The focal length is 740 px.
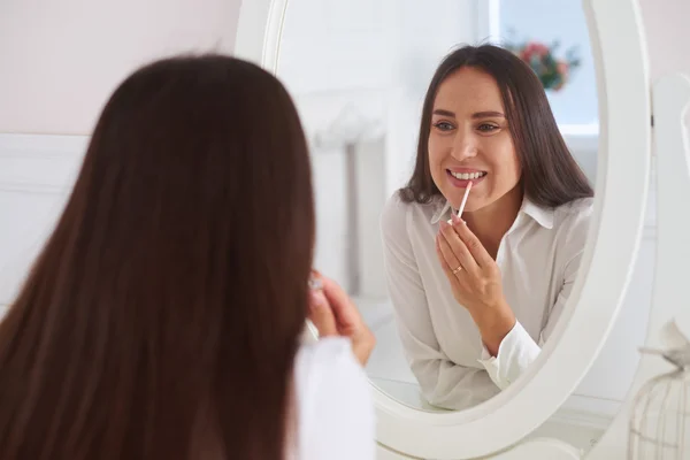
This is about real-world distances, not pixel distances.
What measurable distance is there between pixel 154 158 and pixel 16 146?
2.64 ft

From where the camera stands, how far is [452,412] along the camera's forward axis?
737 millimetres

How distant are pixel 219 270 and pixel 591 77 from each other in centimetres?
38

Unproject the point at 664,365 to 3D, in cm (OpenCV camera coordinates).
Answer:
(27, 12, 64)

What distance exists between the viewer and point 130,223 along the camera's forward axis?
50 cm

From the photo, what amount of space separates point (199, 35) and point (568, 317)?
0.64 meters

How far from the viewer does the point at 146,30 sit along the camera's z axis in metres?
1.09

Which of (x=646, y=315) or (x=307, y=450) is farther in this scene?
(x=646, y=315)

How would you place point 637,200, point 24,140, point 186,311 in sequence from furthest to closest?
point 24,140 > point 637,200 > point 186,311

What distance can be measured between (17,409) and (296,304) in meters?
0.21

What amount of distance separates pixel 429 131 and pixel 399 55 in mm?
87

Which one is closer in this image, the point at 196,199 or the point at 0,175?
the point at 196,199

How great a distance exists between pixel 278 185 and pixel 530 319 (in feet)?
1.01

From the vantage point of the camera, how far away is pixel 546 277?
27.1 inches

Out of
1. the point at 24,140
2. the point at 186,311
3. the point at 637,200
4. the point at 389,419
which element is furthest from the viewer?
the point at 24,140

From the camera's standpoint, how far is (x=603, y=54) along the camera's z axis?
2.10 feet

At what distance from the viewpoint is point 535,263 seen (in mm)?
695

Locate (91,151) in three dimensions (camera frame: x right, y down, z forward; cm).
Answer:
(-18, -6, 52)

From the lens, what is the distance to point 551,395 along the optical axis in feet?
2.21

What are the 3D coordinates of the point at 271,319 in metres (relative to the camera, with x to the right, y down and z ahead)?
(-0.05, 0.06, 0.50)

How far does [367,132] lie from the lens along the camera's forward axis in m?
0.78

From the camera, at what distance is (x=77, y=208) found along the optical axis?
0.52m

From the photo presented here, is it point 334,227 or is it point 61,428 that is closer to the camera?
point 61,428
